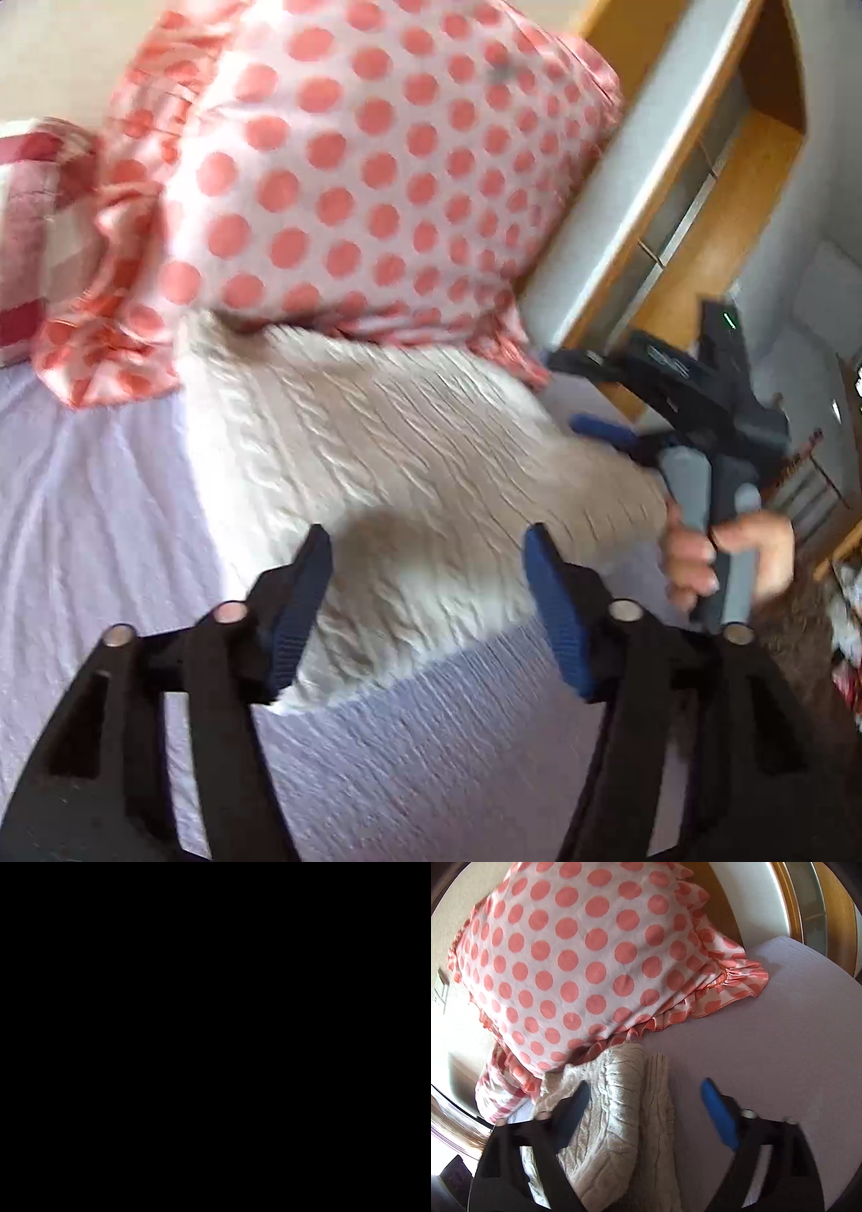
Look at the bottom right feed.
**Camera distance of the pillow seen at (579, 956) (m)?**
0.170

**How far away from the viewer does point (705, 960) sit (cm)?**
22.0

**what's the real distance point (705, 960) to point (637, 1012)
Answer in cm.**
13.0

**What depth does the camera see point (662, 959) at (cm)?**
19.2

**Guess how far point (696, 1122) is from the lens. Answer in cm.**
13.6

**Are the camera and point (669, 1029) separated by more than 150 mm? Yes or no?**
yes

